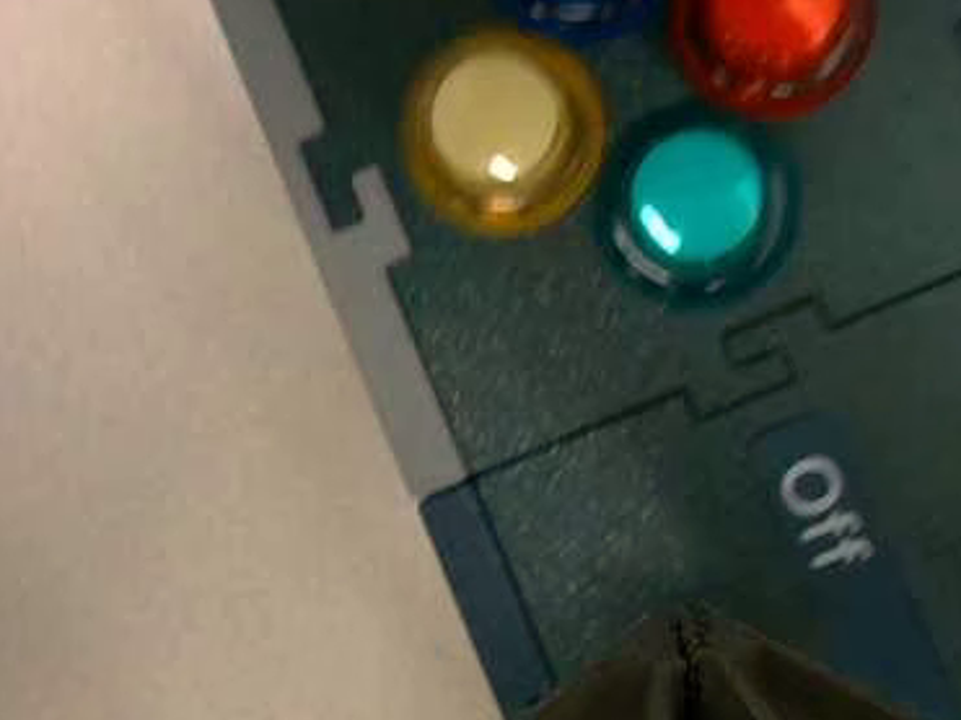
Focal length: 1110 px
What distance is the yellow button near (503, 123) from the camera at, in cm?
It's about 17.0 cm away.

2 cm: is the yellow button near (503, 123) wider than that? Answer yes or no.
Yes

